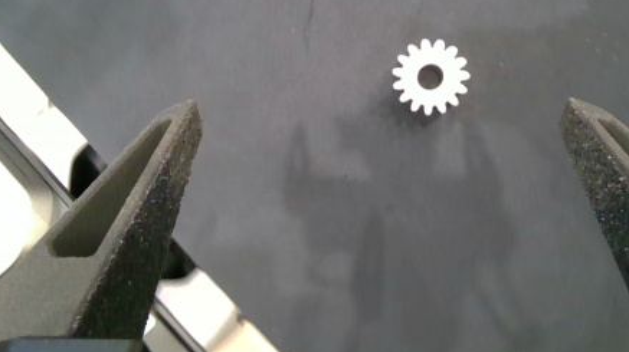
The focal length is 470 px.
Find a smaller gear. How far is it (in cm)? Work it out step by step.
Pixel: (435, 61)
Edges: (396, 76), (469, 76)
Apparent size = 469 - 396 = 73 px
Real size ~ 4.0 cm
Depth = focal length * real size / apparent size = 470 * 4.0 / 73 = 25.8 cm
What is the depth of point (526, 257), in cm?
28.3
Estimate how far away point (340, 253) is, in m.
0.300
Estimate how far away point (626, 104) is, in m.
0.268
